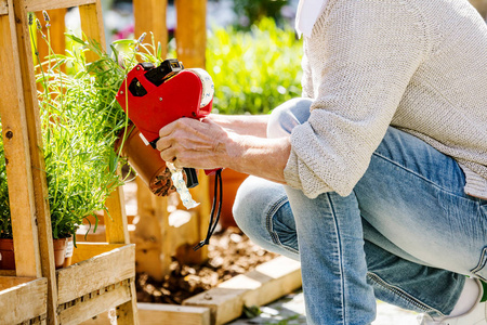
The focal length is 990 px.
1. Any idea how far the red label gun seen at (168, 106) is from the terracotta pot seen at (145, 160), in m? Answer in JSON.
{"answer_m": 0.1}
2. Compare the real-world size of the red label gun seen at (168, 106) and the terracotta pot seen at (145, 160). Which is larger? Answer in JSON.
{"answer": "red label gun"}
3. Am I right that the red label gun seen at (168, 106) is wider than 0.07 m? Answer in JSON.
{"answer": true}
